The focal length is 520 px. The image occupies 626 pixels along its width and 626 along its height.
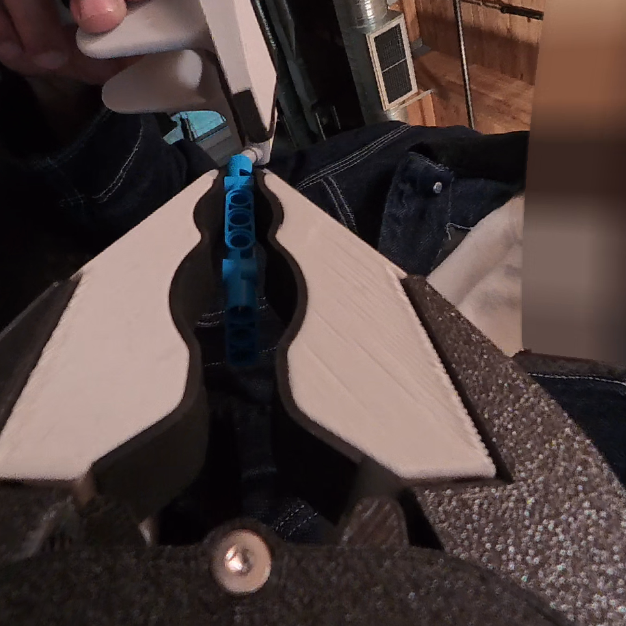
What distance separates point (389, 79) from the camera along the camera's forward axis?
4.039m

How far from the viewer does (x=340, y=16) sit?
382.1 centimetres

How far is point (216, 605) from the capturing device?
0.175 feet

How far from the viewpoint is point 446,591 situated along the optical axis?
0.187 feet

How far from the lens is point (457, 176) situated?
1.281ft

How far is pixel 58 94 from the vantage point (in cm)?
24.5

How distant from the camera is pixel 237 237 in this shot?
0.403 ft

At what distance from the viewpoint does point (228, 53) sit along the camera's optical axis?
0.474ft

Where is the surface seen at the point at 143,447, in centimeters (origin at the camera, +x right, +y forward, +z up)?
(-2.2, 6.8, -1.6)

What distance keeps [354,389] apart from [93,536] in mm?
38

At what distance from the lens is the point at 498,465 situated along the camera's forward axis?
7.2 cm

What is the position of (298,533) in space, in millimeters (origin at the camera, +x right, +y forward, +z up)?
(-11, 315, -116)

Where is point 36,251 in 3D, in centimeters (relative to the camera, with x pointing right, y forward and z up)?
(-16.7, 29.4, 3.8)
